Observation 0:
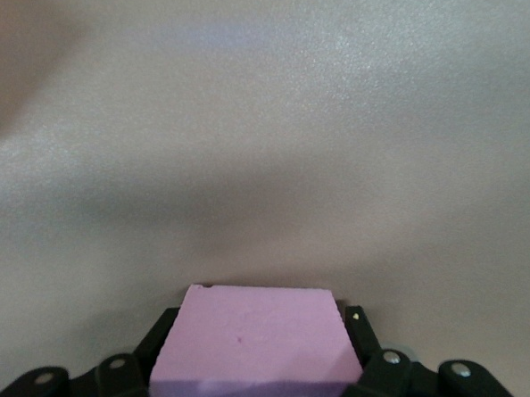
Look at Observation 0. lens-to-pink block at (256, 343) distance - 11.3 cm
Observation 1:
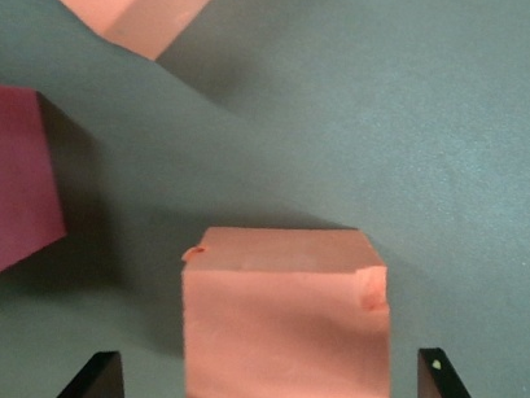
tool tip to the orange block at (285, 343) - 1.7 cm
